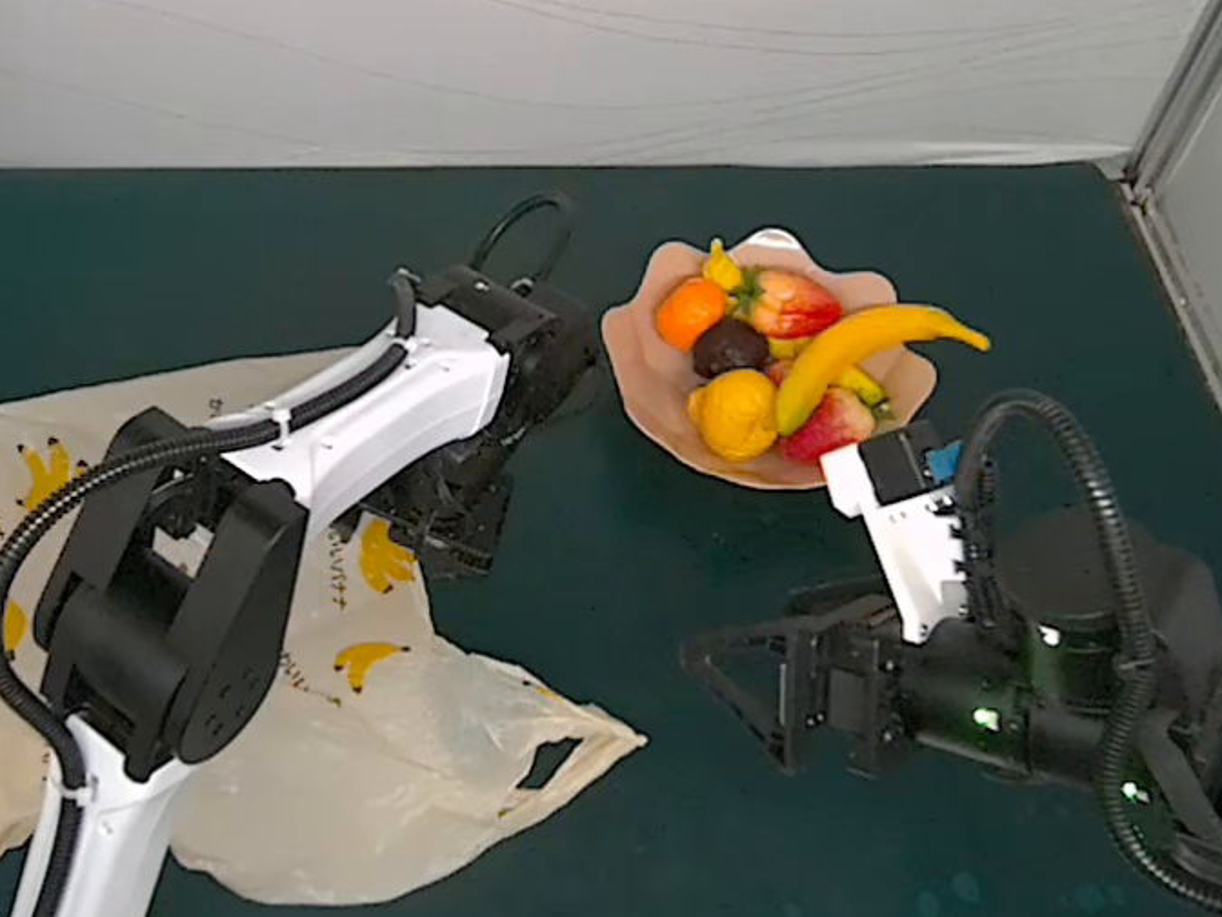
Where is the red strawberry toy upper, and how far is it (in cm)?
(788, 304), 104.1 cm
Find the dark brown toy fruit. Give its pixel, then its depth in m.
(733, 344), 1.055 m
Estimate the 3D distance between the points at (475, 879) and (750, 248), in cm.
54.3
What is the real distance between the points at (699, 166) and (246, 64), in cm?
44.3
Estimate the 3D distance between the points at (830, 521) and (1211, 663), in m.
0.168
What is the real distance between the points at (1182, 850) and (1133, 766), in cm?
3.4
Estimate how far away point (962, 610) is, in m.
0.621
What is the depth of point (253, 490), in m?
0.564
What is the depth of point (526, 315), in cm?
72.4
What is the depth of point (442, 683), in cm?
87.7
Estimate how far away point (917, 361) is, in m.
1.040
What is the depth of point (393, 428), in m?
0.620
